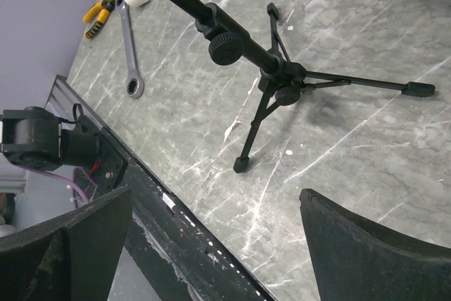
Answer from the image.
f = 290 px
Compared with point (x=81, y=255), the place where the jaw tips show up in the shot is higher.
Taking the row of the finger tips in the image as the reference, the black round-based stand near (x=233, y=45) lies above it.
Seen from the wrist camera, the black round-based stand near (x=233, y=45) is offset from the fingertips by 0.4 in to the right.
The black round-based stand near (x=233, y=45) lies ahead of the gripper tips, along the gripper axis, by 3.3 in.
